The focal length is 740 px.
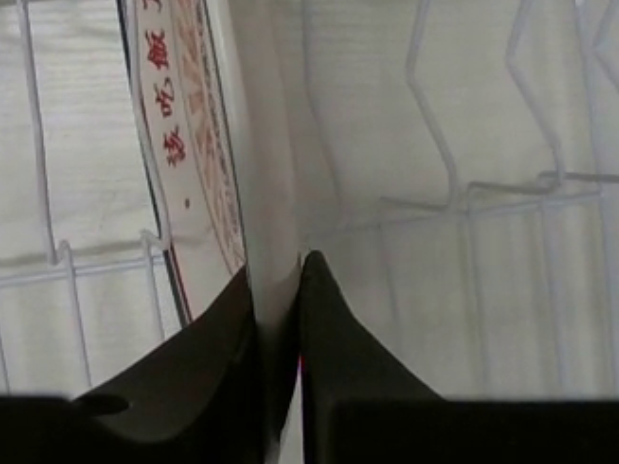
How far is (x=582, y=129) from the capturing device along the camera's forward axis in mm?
295

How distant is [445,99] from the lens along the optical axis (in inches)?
11.52

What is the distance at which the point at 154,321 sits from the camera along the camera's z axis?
30.5cm

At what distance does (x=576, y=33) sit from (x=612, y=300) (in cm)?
11.0

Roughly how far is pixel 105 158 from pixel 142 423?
0.240 metres

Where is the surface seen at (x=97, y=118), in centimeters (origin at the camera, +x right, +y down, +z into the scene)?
(-8.4, -4.5, 29.1)

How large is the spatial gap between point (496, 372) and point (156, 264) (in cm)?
14.8

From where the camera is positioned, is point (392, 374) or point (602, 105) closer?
point (392, 374)

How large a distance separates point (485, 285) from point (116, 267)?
15.0 cm

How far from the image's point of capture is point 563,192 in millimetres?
301

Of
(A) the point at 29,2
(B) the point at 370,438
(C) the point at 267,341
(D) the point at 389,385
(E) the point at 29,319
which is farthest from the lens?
(E) the point at 29,319

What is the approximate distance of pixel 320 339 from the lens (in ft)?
0.320

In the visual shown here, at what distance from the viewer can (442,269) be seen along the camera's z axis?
0.998 ft

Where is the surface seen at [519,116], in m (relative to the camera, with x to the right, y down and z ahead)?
(0.084, -0.046, 0.294)

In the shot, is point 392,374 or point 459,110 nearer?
point 392,374

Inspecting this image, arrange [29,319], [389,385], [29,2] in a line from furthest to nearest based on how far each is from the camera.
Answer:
[29,319] → [29,2] → [389,385]

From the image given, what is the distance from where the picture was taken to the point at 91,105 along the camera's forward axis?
11.44 inches

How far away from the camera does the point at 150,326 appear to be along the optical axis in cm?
30.7

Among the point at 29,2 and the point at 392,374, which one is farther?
the point at 29,2

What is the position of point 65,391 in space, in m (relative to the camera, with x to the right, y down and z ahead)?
(-0.100, 0.065, 0.310)

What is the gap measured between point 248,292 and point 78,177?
199 mm

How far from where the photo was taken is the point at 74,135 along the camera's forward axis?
29.3 centimetres
